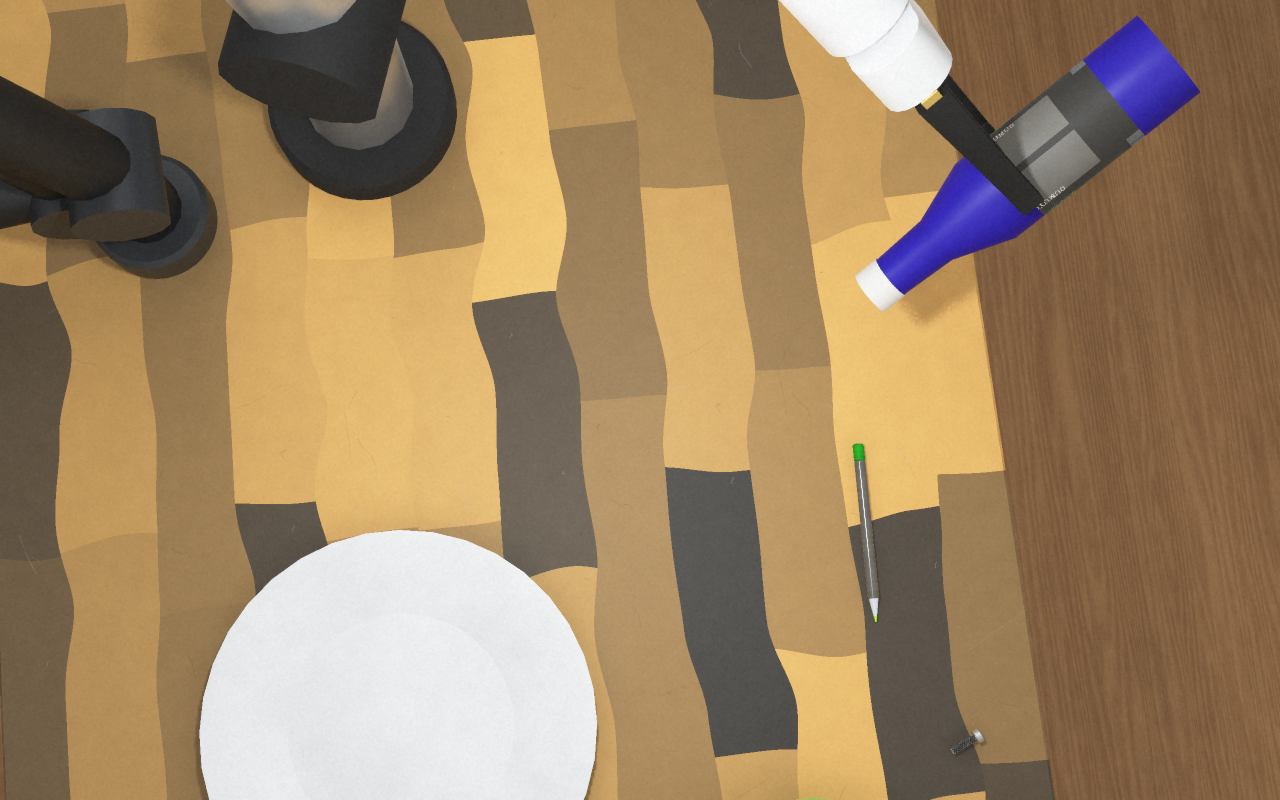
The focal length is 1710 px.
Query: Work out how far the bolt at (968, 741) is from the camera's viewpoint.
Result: 114.5 cm
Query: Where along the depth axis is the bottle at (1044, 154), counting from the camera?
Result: 102.9 cm
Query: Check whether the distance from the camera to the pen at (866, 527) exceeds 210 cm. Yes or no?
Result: No
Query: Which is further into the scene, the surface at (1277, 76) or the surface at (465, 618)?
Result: The surface at (1277, 76)
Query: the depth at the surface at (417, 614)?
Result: 116.1 cm
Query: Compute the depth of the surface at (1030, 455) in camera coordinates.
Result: 195.3 cm
